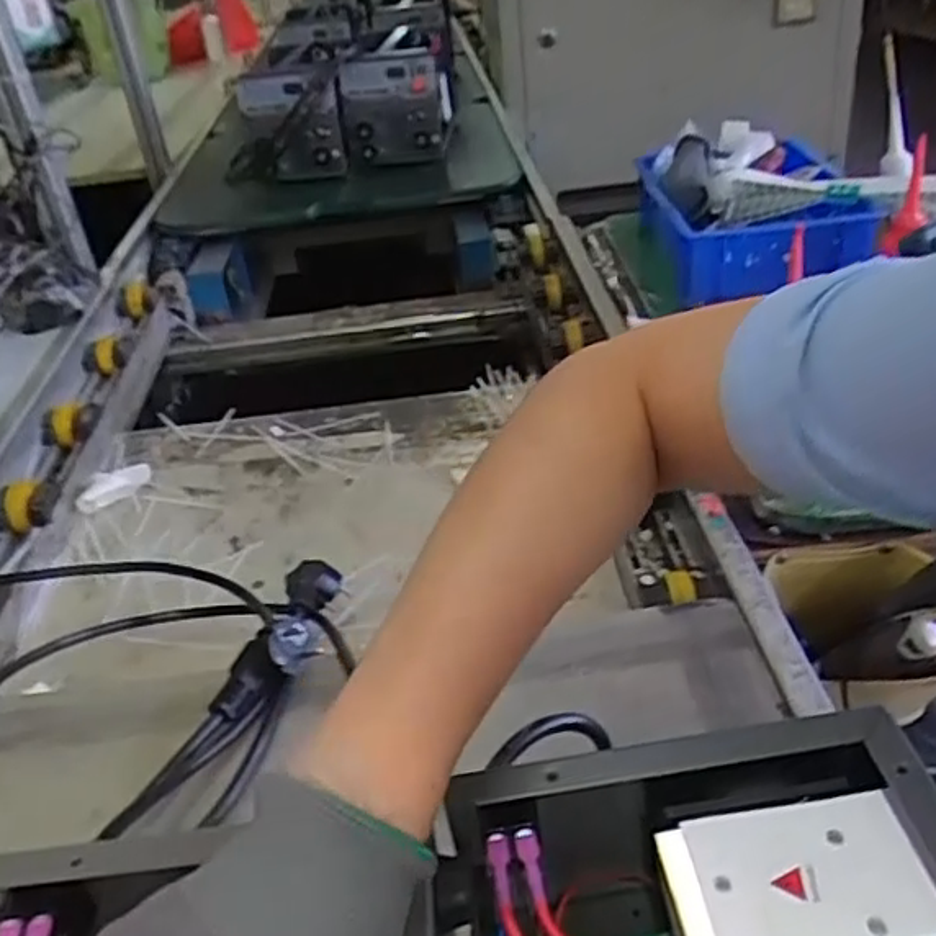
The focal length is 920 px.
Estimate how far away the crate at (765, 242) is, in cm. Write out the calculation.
Edge pixels: (640, 202), (873, 253)
True size ≈ 26.4 cm
Size in the image = √((873 - 640)² + (253 - 202)²) = 239 px
Distance = focal length · true size / size in the image = 920 · 26.4 / 239 = 101.6 cm
